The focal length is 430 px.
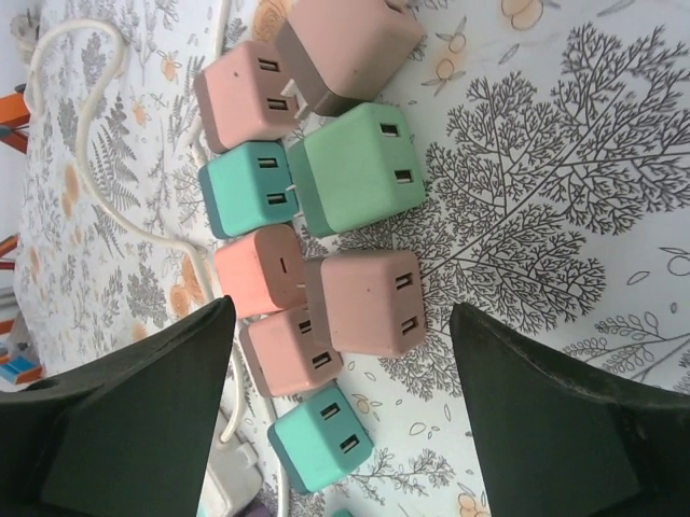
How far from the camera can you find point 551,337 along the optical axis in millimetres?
145

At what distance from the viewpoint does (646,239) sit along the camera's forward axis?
12.1 centimetres

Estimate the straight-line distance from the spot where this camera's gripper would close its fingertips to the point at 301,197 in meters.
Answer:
0.054

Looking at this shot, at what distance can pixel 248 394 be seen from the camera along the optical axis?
28.9 cm

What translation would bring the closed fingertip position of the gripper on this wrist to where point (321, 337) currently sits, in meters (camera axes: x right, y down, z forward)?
(-0.009, 0.016, 0.033)

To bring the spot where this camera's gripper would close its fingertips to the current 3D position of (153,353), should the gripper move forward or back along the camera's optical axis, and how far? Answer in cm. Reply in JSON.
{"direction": "back", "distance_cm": 5.5}

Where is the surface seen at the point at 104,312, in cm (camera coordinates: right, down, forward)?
(-26.6, 6.1, 46.0)

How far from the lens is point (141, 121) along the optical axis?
31.5 cm

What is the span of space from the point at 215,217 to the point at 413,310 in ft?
0.383

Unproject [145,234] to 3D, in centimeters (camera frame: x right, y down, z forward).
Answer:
(-15.1, -1.7, 31.4)

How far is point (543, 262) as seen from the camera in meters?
0.142

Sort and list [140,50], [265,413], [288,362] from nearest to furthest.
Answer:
[288,362] → [265,413] → [140,50]

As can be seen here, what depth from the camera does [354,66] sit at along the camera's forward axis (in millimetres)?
147

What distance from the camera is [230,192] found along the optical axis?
0.683 ft

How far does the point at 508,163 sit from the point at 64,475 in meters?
0.142

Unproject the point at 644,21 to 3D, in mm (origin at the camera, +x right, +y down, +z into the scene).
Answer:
(80, -63, 113)

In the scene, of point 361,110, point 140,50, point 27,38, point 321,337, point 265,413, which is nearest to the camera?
point 361,110

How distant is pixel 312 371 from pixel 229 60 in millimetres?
148

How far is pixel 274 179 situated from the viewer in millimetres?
206

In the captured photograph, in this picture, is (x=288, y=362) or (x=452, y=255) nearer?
(x=452, y=255)

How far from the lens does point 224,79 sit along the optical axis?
194 millimetres

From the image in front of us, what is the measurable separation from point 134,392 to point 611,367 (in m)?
0.136

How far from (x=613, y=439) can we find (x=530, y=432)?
2.8 centimetres

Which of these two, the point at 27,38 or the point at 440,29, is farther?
the point at 27,38

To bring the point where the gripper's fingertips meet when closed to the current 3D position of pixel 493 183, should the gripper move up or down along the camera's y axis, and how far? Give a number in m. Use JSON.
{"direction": "up", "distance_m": 0.045}

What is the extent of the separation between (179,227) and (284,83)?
0.156 m

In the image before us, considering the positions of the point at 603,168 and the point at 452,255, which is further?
the point at 452,255
